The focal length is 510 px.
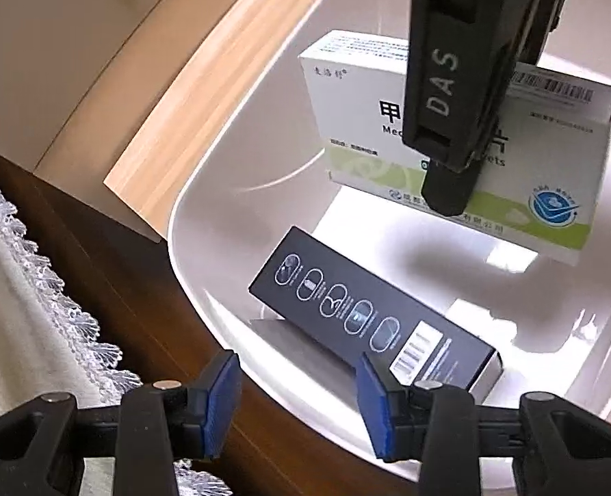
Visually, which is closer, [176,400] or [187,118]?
[176,400]

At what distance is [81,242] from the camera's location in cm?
86.3

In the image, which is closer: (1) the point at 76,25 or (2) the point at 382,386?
(2) the point at 382,386

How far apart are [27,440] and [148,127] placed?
46.7 centimetres

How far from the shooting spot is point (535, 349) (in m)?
0.265

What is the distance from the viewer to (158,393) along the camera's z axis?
0.319 ft

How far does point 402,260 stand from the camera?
0.308 meters

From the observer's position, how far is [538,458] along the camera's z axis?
71 mm

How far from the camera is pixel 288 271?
254 millimetres

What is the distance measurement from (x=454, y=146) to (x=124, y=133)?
17.85 inches

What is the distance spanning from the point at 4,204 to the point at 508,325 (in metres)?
0.750

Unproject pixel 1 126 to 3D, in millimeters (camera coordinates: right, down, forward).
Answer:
(-282, -111, 408)

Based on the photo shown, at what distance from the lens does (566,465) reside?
65 mm

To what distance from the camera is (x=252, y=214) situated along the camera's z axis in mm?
306

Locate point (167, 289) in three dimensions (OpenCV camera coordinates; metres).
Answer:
(-0.200, 0.060, 0.730)

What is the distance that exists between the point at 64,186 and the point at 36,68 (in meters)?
0.129

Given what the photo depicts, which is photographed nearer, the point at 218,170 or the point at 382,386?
the point at 382,386
